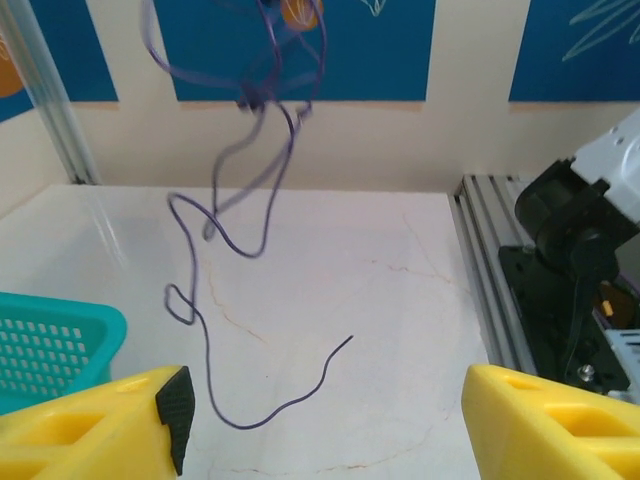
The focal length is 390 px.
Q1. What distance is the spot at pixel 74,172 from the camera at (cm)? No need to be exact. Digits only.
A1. 76

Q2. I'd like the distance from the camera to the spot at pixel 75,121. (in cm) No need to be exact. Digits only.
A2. 72

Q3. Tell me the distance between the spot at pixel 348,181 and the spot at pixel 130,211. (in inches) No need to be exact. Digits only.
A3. 15

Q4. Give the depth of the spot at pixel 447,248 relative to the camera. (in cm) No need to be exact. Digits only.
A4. 51

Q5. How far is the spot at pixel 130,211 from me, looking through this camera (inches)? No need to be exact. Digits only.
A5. 25

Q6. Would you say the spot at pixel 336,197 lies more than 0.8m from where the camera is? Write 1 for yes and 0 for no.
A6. 0

